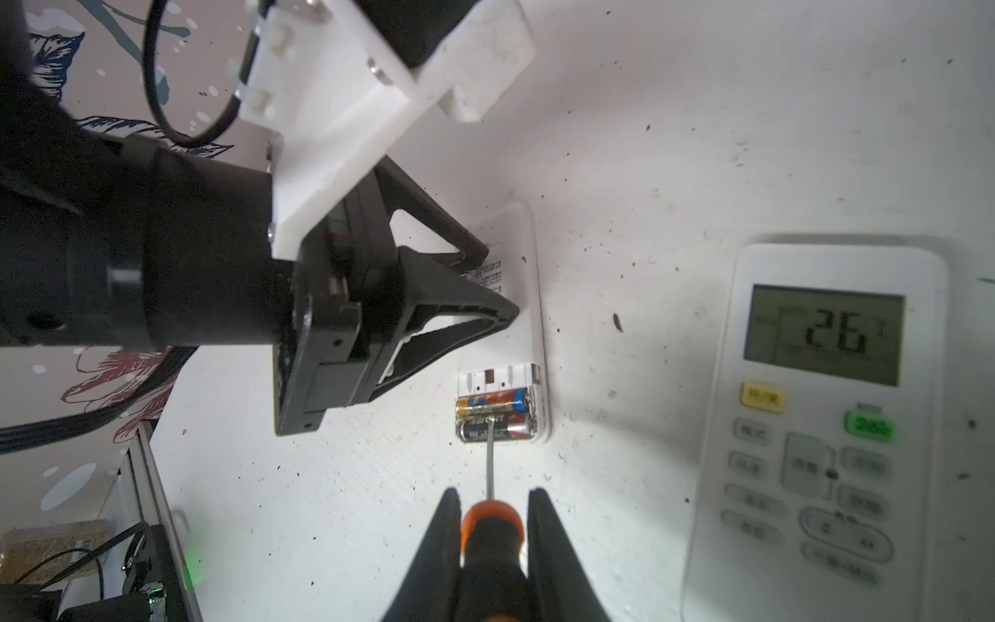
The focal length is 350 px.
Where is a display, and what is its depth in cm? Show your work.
Location: (820, 331)
Opposite edges: (821, 372), (827, 290)
Apparent span = sqrt((827 - 821)**2 + (372 - 290)**2) = 82 px
Real span ~ 2.6 cm
Distance from the camera = focal length * real span / apparent span = 350 * 2.6 / 82 = 11.1 cm
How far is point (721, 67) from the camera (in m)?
0.173
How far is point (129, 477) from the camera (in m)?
0.484
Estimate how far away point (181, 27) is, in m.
0.466
